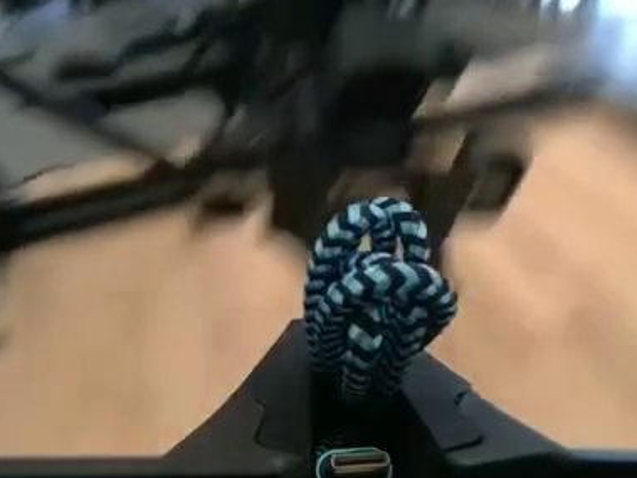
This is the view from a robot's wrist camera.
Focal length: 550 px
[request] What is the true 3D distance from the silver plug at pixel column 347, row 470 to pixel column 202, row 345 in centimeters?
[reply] About 37.2 centimeters
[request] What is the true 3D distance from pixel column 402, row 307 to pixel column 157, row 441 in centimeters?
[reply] About 33.4 centimeters
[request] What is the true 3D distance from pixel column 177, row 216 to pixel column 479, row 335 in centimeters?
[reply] About 35.9 centimeters
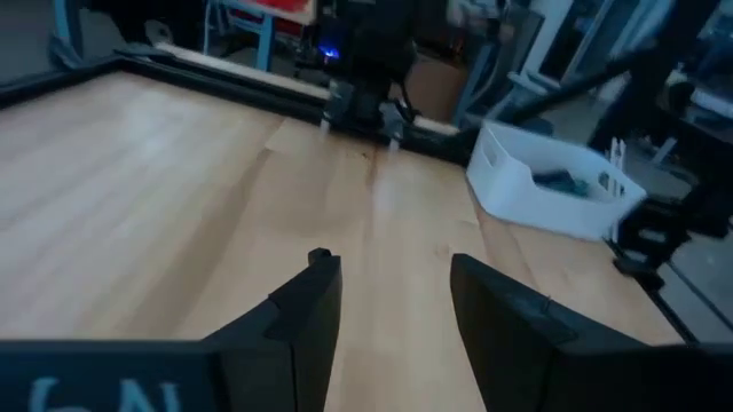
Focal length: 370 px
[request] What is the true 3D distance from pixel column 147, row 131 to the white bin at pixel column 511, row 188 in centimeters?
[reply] About 43.2 centimeters
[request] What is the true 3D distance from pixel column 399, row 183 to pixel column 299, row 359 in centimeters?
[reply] About 42.9 centimeters
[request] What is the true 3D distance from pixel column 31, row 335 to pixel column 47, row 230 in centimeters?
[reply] About 9.5 centimeters
